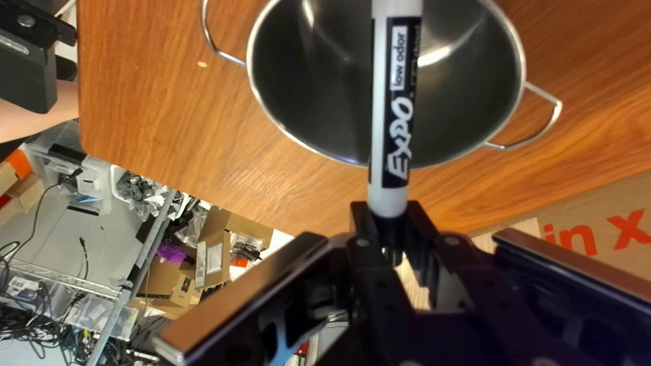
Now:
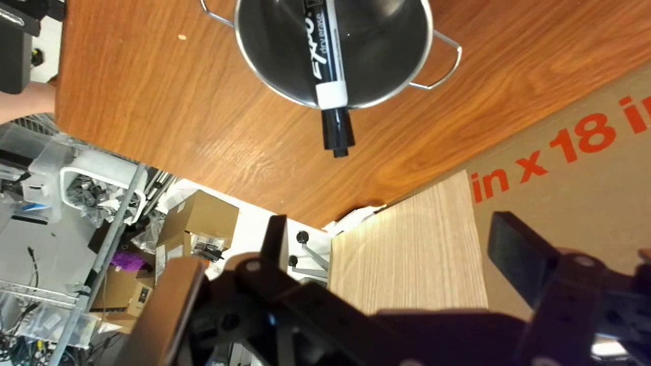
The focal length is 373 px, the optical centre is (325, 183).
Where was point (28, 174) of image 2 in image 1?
[81, 169]
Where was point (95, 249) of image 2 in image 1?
[141, 240]
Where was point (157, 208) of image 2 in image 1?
[200, 204]
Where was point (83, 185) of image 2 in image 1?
[132, 180]
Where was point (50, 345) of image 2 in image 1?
[94, 335]
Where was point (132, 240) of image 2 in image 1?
[176, 233]
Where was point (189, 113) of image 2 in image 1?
[214, 142]
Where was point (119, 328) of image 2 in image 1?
[163, 313]
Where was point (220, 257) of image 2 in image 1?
[258, 257]
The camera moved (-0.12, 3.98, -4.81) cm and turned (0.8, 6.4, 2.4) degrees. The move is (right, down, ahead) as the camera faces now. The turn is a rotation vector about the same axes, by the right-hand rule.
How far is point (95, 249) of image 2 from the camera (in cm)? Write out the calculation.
In image 1: (141, 240)
Lens distortion: small
Corrected for the turn = (141, 240) rotated by (-0.8, -6.4, -2.4) degrees = (88, 258)
Shift in y = 258 - 249 = 9 px, too small to triangulate
Depth by eye ≈ 163.1 cm
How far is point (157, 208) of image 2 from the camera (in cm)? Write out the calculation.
In image 1: (200, 204)
Lens distortion: small
Corrected for the turn = (200, 204) rotated by (-0.8, -6.4, -2.4) degrees = (153, 217)
Shift in y = 217 - 208 = 9 px, too small to triangulate
Depth by eye ≈ 185.9 cm
